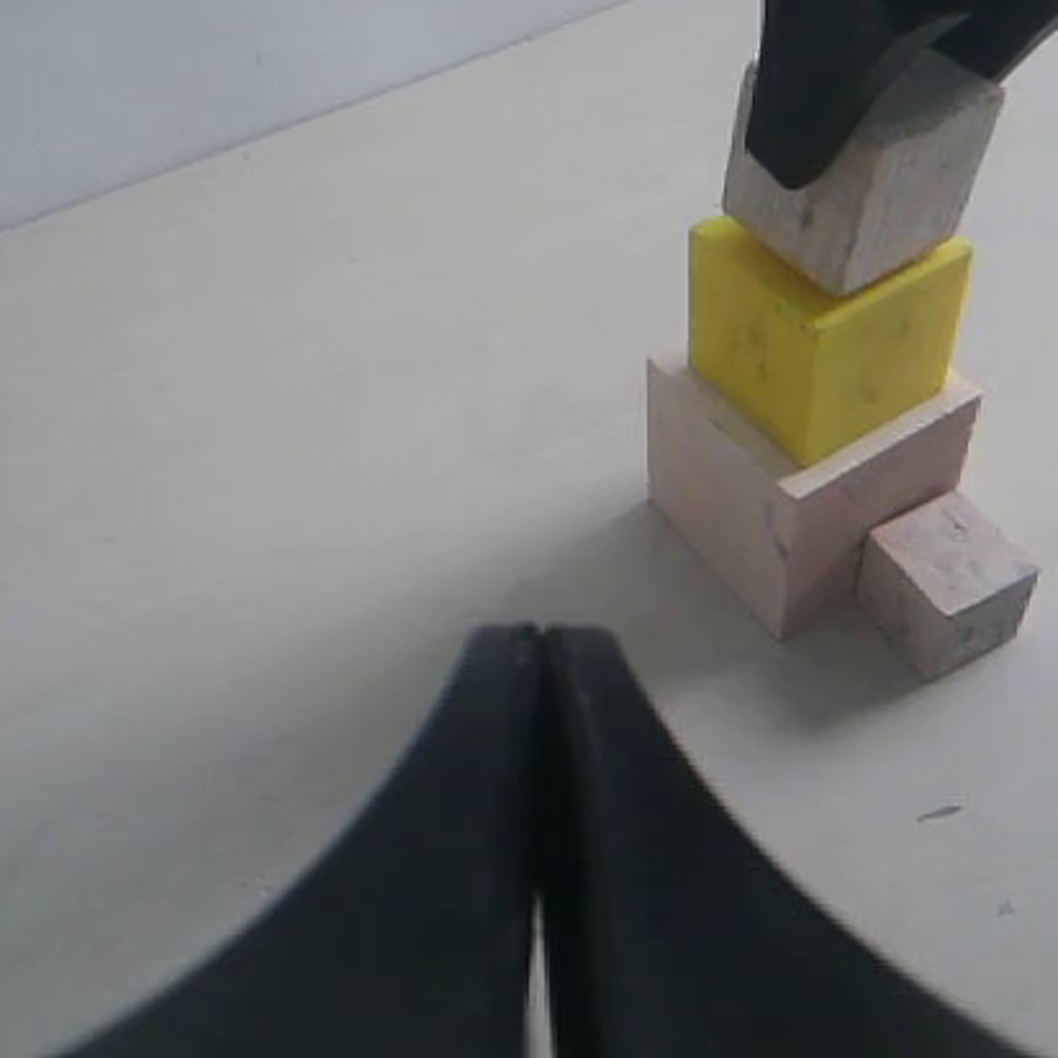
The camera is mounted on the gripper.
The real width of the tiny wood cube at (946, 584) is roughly 5 cm.
